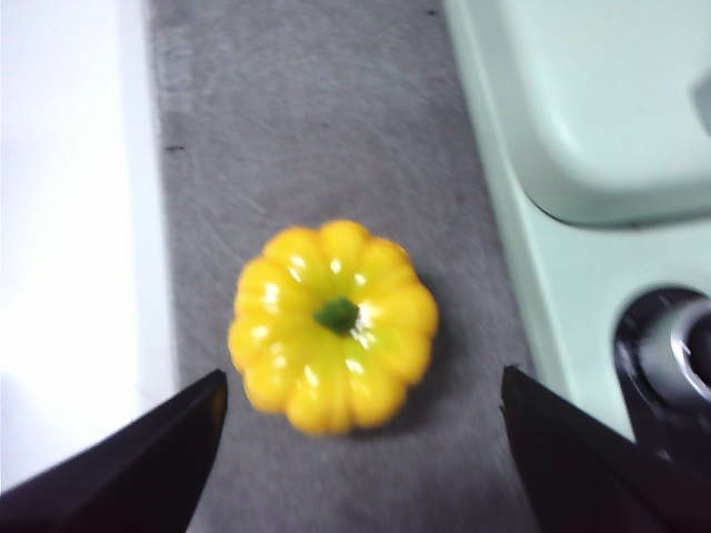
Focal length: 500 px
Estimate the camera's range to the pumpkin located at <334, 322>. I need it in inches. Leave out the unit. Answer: 6.7
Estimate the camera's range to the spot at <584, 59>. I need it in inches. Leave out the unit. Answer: 6.7
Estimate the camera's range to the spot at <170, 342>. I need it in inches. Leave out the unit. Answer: 8.9
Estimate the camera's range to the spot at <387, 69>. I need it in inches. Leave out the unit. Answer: 10.7
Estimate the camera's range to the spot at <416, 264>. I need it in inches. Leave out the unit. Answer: 9.5
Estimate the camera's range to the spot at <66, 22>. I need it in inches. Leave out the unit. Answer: 10.6
